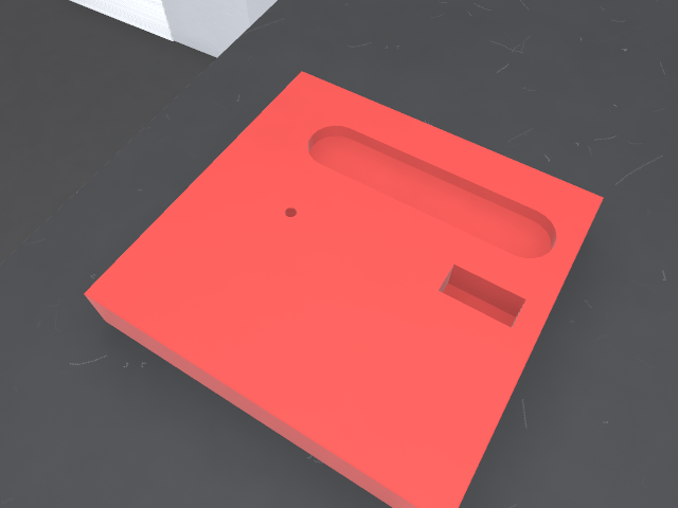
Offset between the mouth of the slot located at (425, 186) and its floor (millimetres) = 9
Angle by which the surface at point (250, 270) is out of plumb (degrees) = 90
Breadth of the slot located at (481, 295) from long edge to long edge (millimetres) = 19
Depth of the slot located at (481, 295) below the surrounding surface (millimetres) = 21
